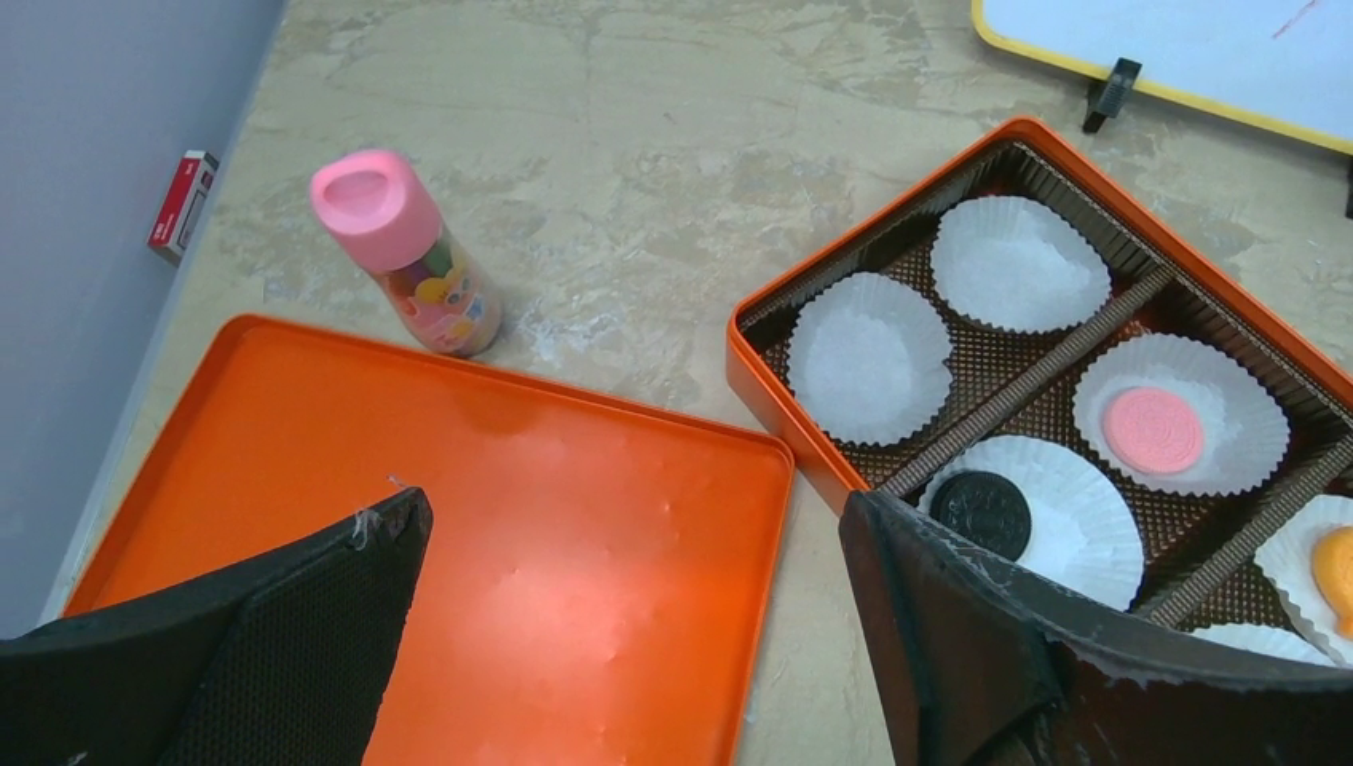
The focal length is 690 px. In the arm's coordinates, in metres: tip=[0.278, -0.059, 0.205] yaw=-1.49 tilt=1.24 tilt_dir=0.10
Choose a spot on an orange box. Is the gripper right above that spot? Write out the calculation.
Orange box: pixel (776, 420)
Where the gripper would land: (688, 605)
Error right in the picture ≈ 0.042 m
Error up in the picture ≈ 0.081 m
Picture right, in the arm's axes = (cos(yaw), sin(yaw)) = (cos(-1.49), sin(-1.49)) = (0.081, -0.997)
Picture up, in the arm's axes = (-sin(yaw), cos(yaw)) = (0.997, 0.081)
Move = error right · picture right + error up · picture up = 0.042 · (0.081, -0.997) + 0.081 · (0.997, 0.081) = (0.084, -0.035) m
Target = tip + move = (0.278, -0.059) + (0.084, -0.035) = (0.362, -0.094) m
Distance to move = √(0.084² + (-0.035)²) = 0.091 m
Lined up (within 0.02 m)? 0.091 ≥ 0.02, so no
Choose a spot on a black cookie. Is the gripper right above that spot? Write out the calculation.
Black cookie: pixel (983, 509)
Where the gripper would land: (688, 605)
Error right in the picture ≈ 0.135 m
Error up in the picture ≈ 0.038 m
Picture right, in the arm's axes = (cos(yaw), sin(yaw)) = (cos(-1.49), sin(-1.49)) = (0.081, -0.997)
Picture up, in the arm's axes = (-sin(yaw), cos(yaw)) = (0.997, 0.081)
Move = error right · picture right + error up · picture up = 0.135 · (0.081, -0.997) + 0.038 · (0.997, 0.081) = (0.049, -0.132) m
Target = tip + move = (0.278, -0.059) + (0.049, -0.132) = (0.327, -0.191) m
Distance to move = √(0.049² + (-0.132)²) = 0.141 m
Lined up (within 0.02 m)? 0.141 ≥ 0.02, so no
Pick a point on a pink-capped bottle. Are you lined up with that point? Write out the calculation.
Pink-capped bottle: pixel (407, 256)
Where the gripper would land: (688, 605)
Error right in the picture ≈ -0.114 m
Error up in the picture ≈ 0.129 m
Picture right, in the arm's axes = (cos(yaw), sin(yaw)) = (cos(-1.49), sin(-1.49)) = (0.081, -0.997)
Picture up, in the arm's axes = (-sin(yaw), cos(yaw)) = (0.997, 0.081)
Move = error right · picture right + error up · picture up = -0.114 · (0.081, -0.997) + 0.129 · (0.997, 0.081) = (0.119, 0.124) m
Target = tip + move = (0.278, -0.059) + (0.119, 0.124) = (0.397, 0.065) m
Distance to move = √(0.119² + 0.124²) = 0.172 m
Lined up (within 0.02 m)? 0.172 ≥ 0.02, so no
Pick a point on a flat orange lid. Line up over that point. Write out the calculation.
Flat orange lid: pixel (477, 479)
Where the gripper would land: (688, 605)
Error right in the picture ≈ -0.108 m
Error up in the picture ≈ 0.061 m
Picture right, in the arm's axes = (cos(yaw), sin(yaw)) = (cos(-1.49), sin(-1.49)) = (0.081, -0.997)
Picture up, in the arm's axes = (-sin(yaw), cos(yaw)) = (0.997, 0.081)
Move = error right · picture right + error up · picture up = -0.108 · (0.081, -0.997) + 0.061 · (0.997, 0.081) = (0.052, 0.113) m
Target = tip + move = (0.278, -0.059) + (0.052, 0.113) = (0.330, 0.054) m
Distance to move = √(0.052² + 0.113²) = 0.124 m
Lined up already (within 0.02 m)? 0.124 ≥ 0.02, so no
